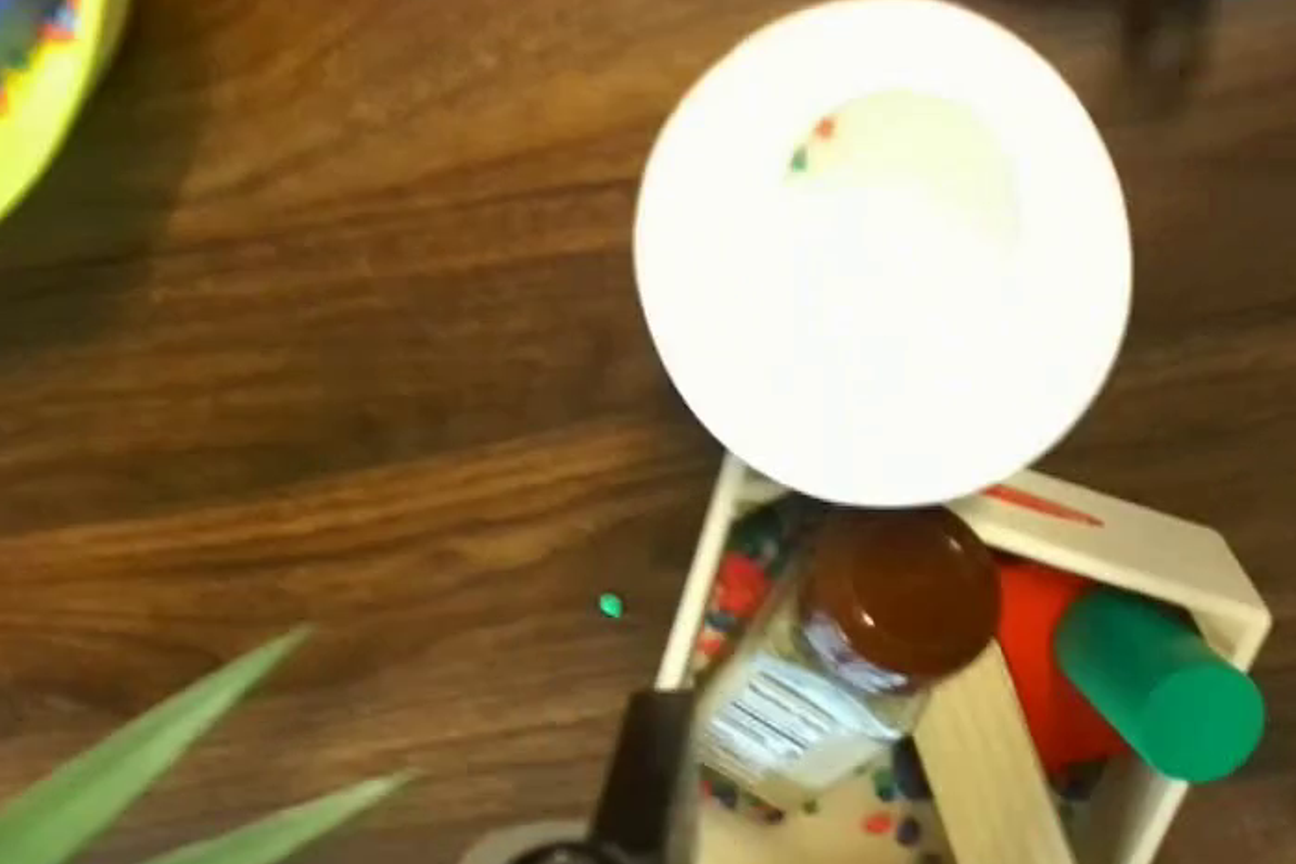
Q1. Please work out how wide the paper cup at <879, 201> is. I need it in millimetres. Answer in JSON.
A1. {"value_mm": 86}

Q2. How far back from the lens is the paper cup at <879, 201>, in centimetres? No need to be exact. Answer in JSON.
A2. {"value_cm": 25}

